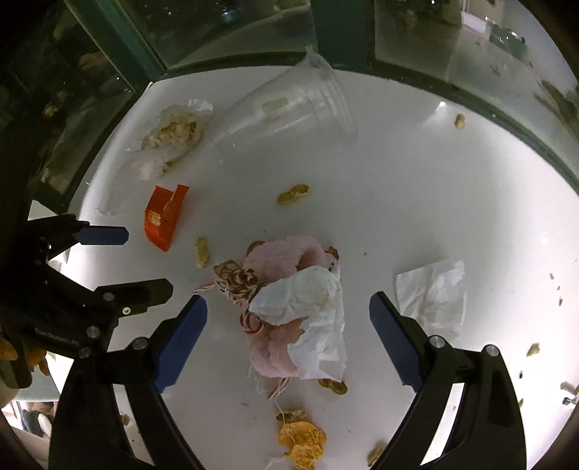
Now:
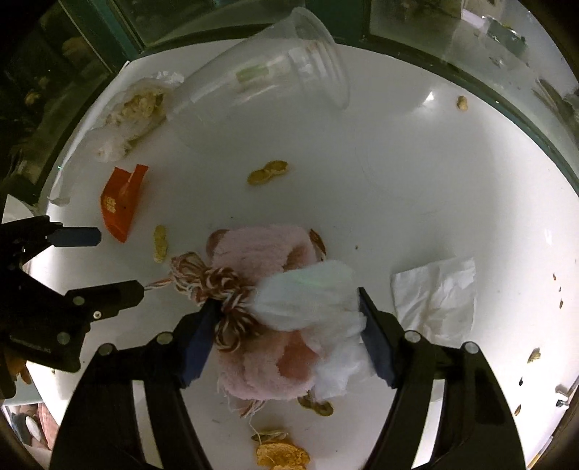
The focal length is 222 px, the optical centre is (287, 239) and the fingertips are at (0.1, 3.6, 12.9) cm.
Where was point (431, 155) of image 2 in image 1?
[430, 173]
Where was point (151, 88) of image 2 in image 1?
[185, 116]
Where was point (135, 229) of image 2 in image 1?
[177, 240]
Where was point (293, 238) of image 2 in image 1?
[304, 245]
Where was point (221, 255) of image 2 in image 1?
[251, 261]
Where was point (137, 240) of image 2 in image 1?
[180, 249]
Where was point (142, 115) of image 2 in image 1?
[179, 140]
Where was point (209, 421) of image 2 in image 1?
[238, 405]
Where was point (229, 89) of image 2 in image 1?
[259, 123]
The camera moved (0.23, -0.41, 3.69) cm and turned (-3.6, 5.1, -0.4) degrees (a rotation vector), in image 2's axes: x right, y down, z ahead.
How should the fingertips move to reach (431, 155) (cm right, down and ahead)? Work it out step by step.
Match in image 1: (430, 173)
Lens distortion: significant, but it mostly cancels in the depth
Corrected for the turn = (430, 173) rotated by (3.6, -5.1, 0.4) degrees = (406, 162)
Disparity in x = 406 - 431 = -25 px
Pixels from centre = 406 - 287 = 119 px
Depth = (focal length * move right - pixels from centre * move ahead) / disparity = (222 * 0.23 - 119 * 3.69) / (-25) = (51.06 - 439.11) / (-25) = -388.05 / (-25) = 15.5 cm
Right of the camera ~ 12.8 cm
Down from the camera ~ -7.4 cm
From the fingertips = (right, down, depth) - fingertips = (12.8, -7.4, 15.5) - (0.1, 3.6, 12.9) = (12.7, -11.0, 2.6) cm
Between the fingers? no
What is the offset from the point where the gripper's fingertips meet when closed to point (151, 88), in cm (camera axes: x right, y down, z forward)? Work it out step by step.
Match in image 1: (185, 116)
Lens distortion: too large to triangulate
Estimated depth ~ 16.0 cm
Right of the camera ~ -14.3 cm
Down from the camera ~ -16.0 cm
From the fingertips = (right, down, depth) - fingertips = (-14.3, -16.0, 16.0) - (0.1, 3.6, 12.9) = (-14.4, -19.6, 3.1) cm
Between the fingers? no
